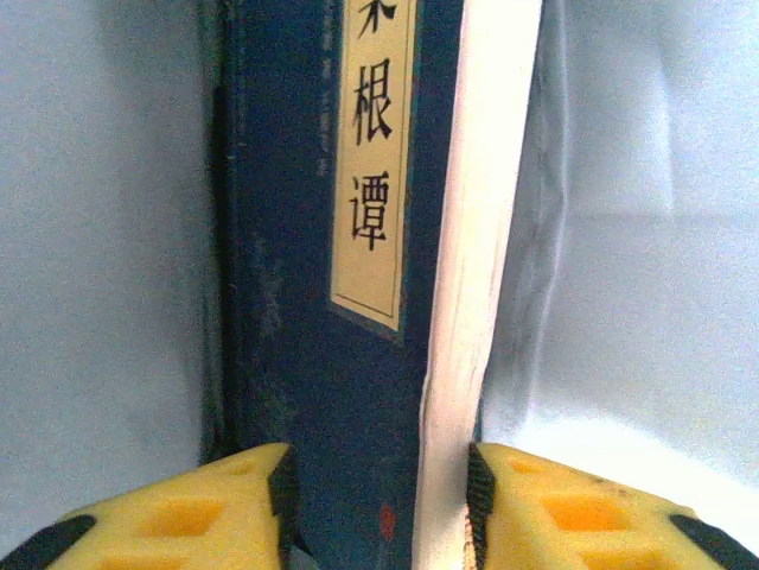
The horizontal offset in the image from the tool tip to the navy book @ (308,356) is 0.8 inches to the left.
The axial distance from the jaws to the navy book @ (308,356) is 1.7 inches.
